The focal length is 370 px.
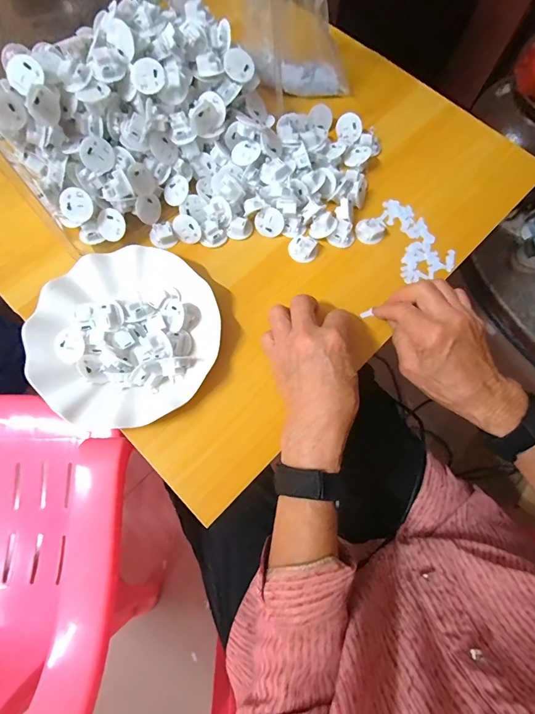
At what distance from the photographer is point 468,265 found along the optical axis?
38.46 inches

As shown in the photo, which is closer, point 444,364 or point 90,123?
point 444,364

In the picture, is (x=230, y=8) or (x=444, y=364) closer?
(x=444, y=364)

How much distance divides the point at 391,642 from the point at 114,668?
2.622ft

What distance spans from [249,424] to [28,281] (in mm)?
295

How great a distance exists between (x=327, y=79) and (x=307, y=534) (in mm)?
556

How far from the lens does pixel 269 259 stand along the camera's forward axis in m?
0.42

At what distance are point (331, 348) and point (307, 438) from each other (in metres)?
0.08

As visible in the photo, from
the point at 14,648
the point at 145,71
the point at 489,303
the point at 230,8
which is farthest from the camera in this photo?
the point at 489,303

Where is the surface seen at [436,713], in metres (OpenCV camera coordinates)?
(0.102, 0.216, 0.224)

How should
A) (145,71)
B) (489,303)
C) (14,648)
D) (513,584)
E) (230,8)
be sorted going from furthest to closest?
(489,303) → (14,648) → (230,8) → (145,71) → (513,584)

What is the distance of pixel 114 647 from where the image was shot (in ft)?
2.70

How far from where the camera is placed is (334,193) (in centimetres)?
43.3

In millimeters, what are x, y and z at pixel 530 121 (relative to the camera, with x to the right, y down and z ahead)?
(578, -516, 811)

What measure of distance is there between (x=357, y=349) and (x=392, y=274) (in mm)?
148

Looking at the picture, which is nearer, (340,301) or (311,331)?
(311,331)

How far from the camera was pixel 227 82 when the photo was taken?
1.299 ft

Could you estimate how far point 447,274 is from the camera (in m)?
0.42

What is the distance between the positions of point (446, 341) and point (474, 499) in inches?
9.32

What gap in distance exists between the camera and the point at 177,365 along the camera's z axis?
33.9 cm

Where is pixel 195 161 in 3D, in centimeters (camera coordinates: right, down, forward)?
(-8.2, -22.2, 41.8)

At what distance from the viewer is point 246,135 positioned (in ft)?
1.31

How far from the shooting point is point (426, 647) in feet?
0.90
